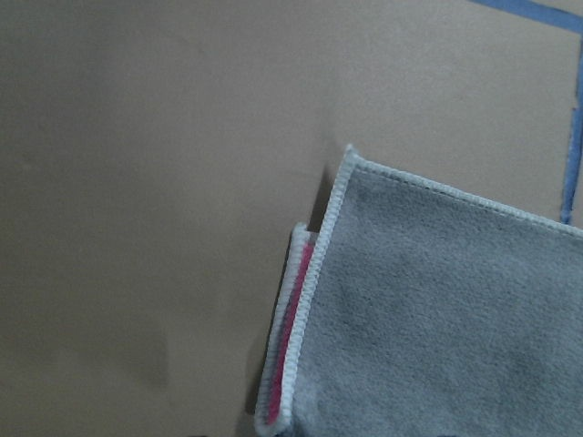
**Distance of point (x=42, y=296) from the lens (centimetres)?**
It's roughly 18.4 cm from the lens.

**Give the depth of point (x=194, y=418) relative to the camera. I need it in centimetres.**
Estimated at 19.1 cm.

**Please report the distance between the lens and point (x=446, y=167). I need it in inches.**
Somewhere near 8.4 in.

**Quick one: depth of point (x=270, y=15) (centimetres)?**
20.5 cm or so.

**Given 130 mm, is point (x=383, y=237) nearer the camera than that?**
Nope

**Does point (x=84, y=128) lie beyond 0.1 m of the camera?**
Yep

